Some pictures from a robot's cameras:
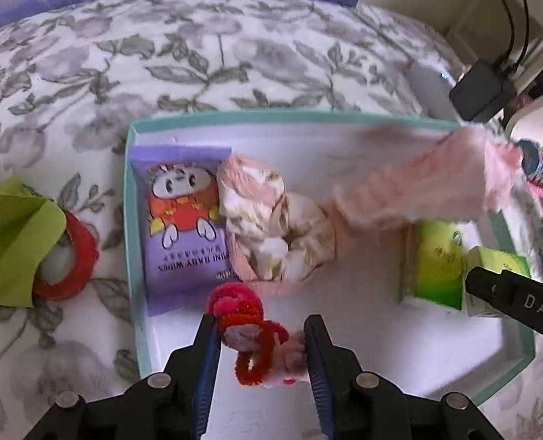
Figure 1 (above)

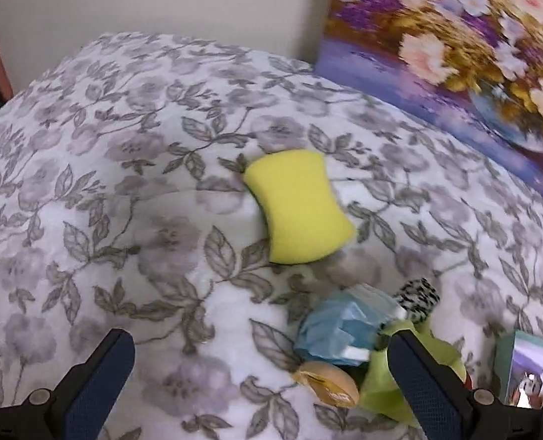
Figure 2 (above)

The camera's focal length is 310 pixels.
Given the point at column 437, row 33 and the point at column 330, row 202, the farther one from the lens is the point at column 437, row 33.
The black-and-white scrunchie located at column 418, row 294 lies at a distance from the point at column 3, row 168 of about 51 cm.
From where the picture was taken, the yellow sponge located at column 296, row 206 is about 26 cm away.
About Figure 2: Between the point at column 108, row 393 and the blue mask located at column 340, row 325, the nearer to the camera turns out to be the point at column 108, row 393.
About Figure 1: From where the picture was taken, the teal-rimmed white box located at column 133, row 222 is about 16 cm away.
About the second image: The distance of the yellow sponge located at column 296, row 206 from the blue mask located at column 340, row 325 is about 12 cm.
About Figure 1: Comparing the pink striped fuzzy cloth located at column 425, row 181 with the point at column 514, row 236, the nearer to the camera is the pink striped fuzzy cloth located at column 425, row 181.
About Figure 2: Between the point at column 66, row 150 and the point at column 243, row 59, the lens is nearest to the point at column 66, row 150.
